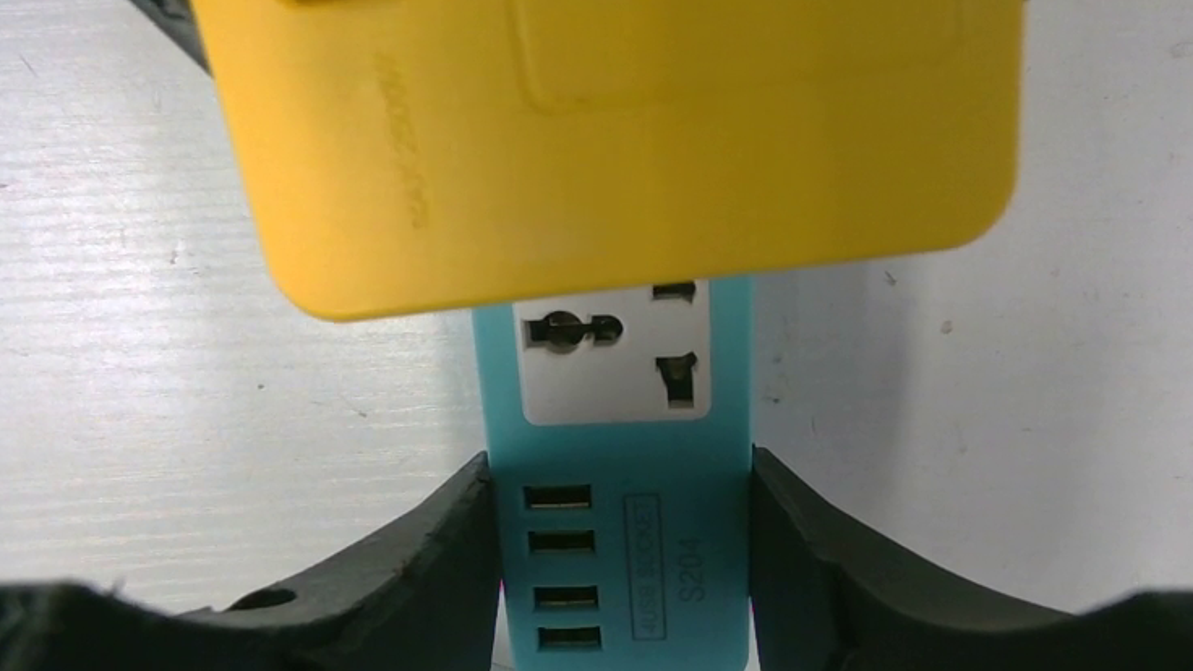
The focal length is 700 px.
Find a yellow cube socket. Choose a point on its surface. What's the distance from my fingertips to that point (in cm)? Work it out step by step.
Where the fingertips would meet: at (627, 464), depth ≈ 14.9 cm
Yellow cube socket: at (509, 143), depth ≈ 7.1 cm
Ahead = object depth − fingertip depth = 7.1 − 14.9 = -7.8 cm
Right of the fingertips ≈ -1.1 cm
Down from the fingertips ≈ -4.2 cm
Total distance = √(ahead² + right² + down²) = √((-7.8)² + (-1.1)² + (-4.2)²) = 8.9 cm
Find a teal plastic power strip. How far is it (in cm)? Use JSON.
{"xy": [615, 370], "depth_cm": 11.9}
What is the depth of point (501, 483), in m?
0.125
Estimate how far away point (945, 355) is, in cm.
15.1
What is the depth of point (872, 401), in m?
0.154
